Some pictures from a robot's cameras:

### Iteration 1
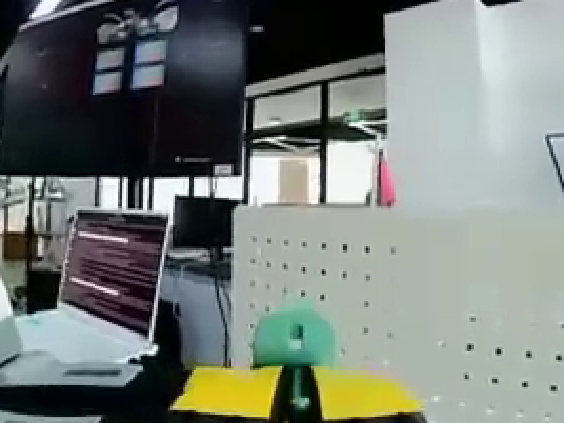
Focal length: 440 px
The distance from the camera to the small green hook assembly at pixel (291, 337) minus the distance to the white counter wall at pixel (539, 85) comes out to -88.5 inches.
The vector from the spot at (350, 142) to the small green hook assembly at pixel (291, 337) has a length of 156.9 inches.
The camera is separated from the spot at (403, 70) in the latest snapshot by 112.7 inches.
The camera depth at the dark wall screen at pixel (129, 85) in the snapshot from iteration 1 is 28.0 inches.

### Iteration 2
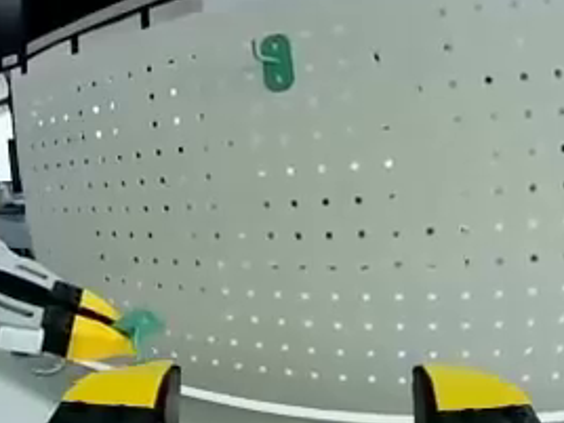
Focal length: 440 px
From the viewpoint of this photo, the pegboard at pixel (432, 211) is 12.1 inches away.
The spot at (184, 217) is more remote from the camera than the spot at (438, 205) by 3.5 inches.
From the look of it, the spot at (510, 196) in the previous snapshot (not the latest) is 99.5 inches from the camera.
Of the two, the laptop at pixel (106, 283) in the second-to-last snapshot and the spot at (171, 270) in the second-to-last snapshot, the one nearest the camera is the laptop at pixel (106, 283) in the second-to-last snapshot.
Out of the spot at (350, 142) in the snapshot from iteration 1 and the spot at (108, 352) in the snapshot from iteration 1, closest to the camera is the spot at (108, 352) in the snapshot from iteration 1.
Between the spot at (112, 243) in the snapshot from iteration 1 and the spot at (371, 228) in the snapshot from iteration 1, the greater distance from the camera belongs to the spot at (112, 243) in the snapshot from iteration 1.
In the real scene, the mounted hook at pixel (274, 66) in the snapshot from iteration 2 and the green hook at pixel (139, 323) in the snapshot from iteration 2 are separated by 8.4 inches, point to point.
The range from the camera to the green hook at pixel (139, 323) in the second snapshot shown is 11.4 inches.
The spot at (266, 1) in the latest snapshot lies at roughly 12.6 inches from the camera.
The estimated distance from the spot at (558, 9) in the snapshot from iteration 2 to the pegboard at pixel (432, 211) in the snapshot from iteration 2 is 6.8 inches.
